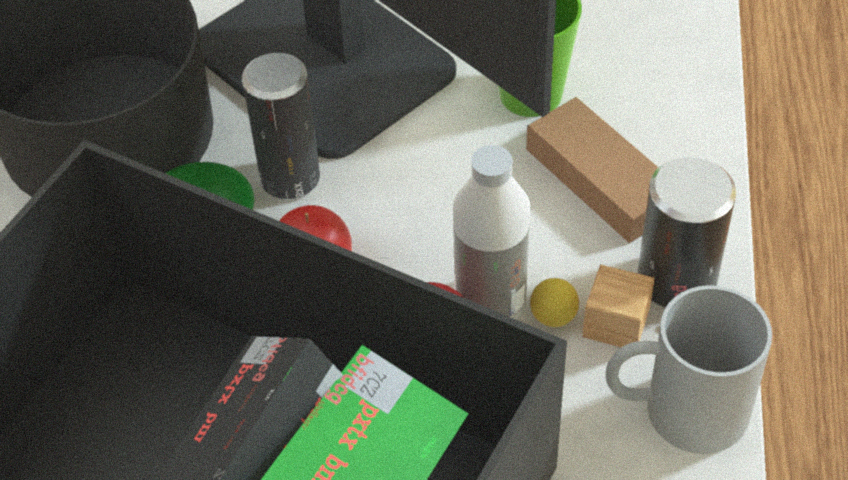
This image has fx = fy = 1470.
Query: please estimate depth for the cube at pixel (617, 306)
Give it in cm.
Result: 115 cm
Query: what depth is the box at pixel (594, 164) at
Give it in cm.
Result: 126 cm
Query: From where this photo was taken, how far away is the mug at pixel (707, 344) in cm?
Result: 114 cm
Query: In this picture, how far from the camera is the can at pixel (282, 125) in cm?
Result: 121 cm
Query: At what distance from the camera does pixel (90, 97) appear in cm?
Result: 137 cm
Query: Which has the larger depth value, pixel (629, 291) or pixel (247, 0)?
Result: Pixel (247, 0)
Query: Any idea how far the can at pixel (282, 125) is from the mug at pixel (707, 344) in cm?
Result: 38 cm
